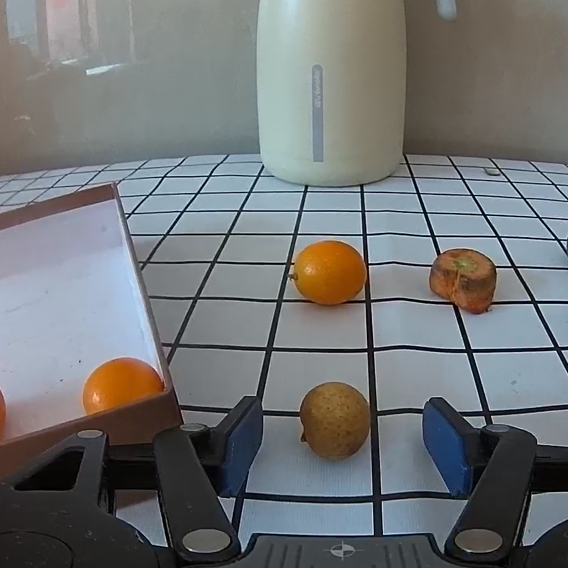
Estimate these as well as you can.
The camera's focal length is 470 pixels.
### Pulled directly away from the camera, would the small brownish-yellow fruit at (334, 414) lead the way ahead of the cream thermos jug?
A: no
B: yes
A: no

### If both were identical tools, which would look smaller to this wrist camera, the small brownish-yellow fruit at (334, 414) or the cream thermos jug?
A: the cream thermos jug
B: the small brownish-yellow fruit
A: the cream thermos jug

